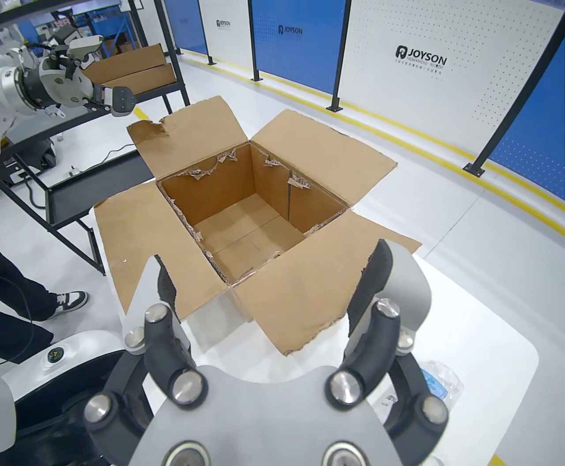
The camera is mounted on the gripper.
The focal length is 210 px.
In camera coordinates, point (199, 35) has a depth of 320.2 cm.
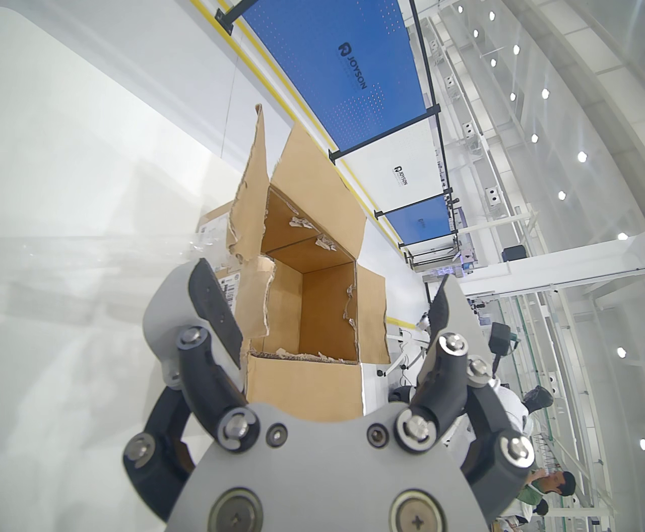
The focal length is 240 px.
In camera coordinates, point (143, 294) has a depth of 31.6 cm.
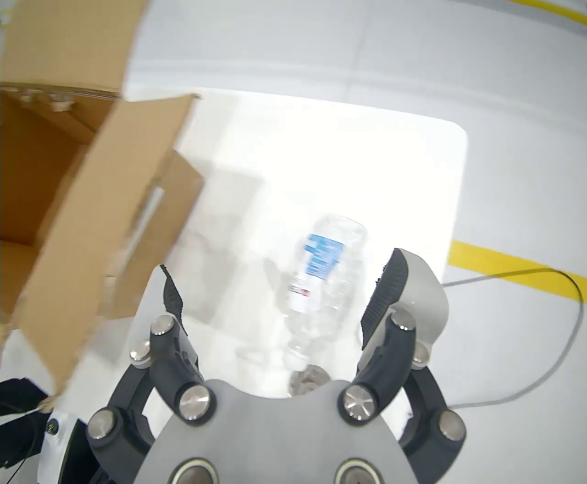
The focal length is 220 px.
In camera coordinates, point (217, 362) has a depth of 28.9 cm.
